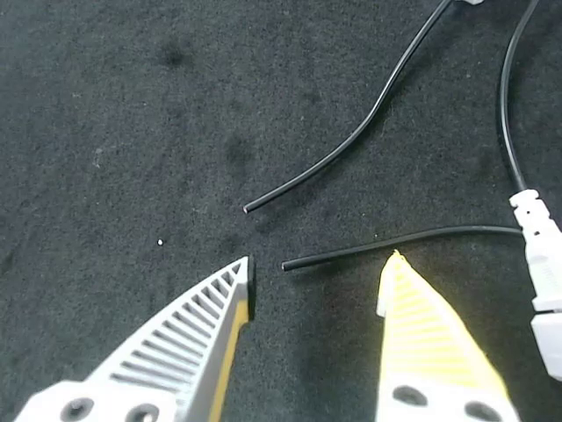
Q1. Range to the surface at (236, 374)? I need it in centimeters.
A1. 15.0

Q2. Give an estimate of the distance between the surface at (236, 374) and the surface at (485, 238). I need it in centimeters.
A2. 10.6

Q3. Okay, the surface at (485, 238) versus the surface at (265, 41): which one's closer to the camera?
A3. surface at (485, 238)

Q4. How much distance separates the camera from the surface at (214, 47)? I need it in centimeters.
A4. 19.5

